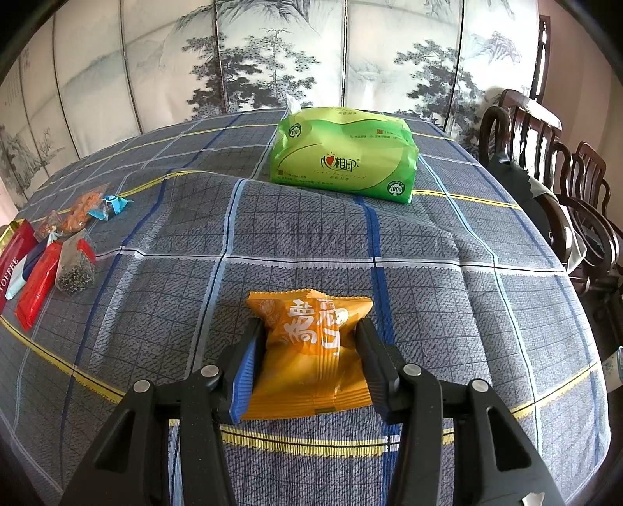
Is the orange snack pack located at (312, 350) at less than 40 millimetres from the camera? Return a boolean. false
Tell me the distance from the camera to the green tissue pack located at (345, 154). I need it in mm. approximately 185 millimetres
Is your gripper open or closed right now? Open, around a packet
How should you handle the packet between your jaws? Grip it gently by its sides so you don't crush the contents or burst the wrapper.
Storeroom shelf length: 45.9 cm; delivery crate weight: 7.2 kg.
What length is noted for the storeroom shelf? 45.9 cm
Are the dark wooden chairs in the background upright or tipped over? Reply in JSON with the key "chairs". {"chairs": "upright"}
